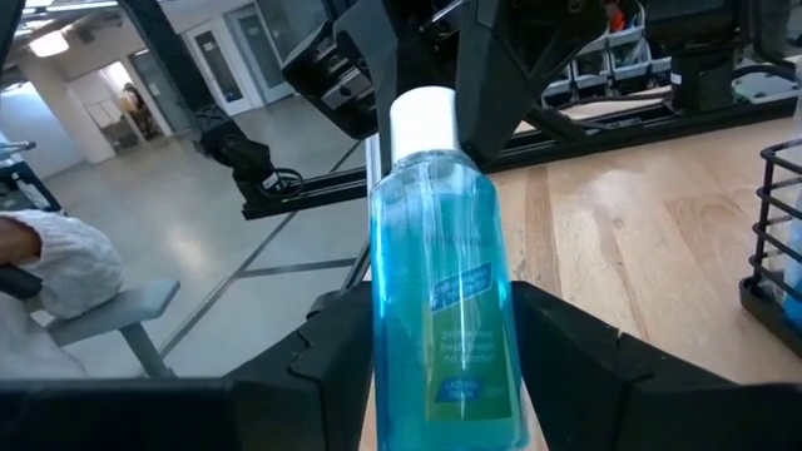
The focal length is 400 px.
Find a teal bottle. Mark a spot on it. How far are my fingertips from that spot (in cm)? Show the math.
Where the fingertips would meet: at (441, 295), depth ≈ 10.9 cm
Teal bottle: at (437, 271), depth ≈ 9.1 cm
Forward = object depth - fingertip depth = 9.1 - 10.9 = -1.8 cm
Right of the fingertips ≈ -0.3 cm
Down from the fingertips ≈ -0.9 cm
Straight-line distance = √(forward² + right² + down²) = √((-1.8)² + (-0.3)² + (-0.9)²) = 2.0 cm
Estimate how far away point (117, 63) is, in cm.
441.9
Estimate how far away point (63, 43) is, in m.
4.194
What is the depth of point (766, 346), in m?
0.220
